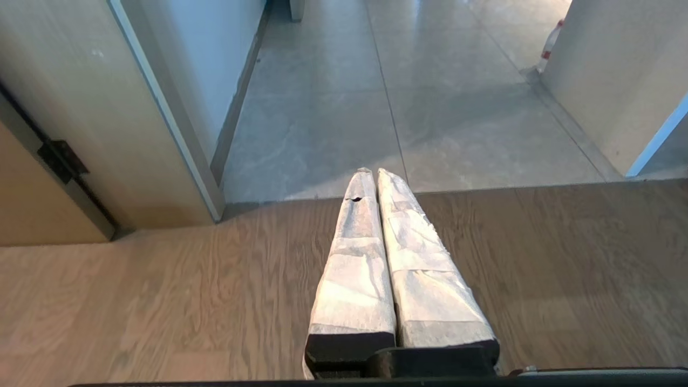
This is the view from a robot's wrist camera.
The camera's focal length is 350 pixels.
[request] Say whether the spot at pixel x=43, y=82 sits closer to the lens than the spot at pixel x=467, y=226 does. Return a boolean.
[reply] true
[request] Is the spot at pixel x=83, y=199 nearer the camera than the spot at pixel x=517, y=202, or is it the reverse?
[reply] the spot at pixel x=83, y=199
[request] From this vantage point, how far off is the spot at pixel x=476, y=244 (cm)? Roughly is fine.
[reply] 91 centimetres
